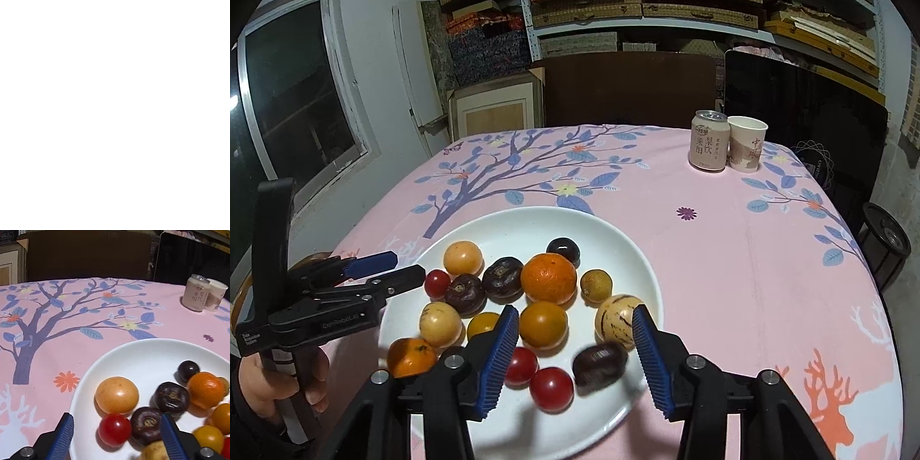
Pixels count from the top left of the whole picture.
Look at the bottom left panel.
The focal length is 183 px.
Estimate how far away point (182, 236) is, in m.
0.99
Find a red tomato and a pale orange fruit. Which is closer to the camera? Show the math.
Red tomato: pixel (115, 429), depth ≈ 15.1 cm
Pale orange fruit: pixel (116, 395), depth ≈ 17.5 cm
Depths: 15.1 < 17.5
Answer: red tomato
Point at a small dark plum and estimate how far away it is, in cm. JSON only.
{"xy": [187, 370], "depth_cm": 22.3}
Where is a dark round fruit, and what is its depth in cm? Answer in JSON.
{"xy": [147, 424], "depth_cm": 16.5}
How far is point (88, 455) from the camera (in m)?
0.14
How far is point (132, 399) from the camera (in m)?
0.18
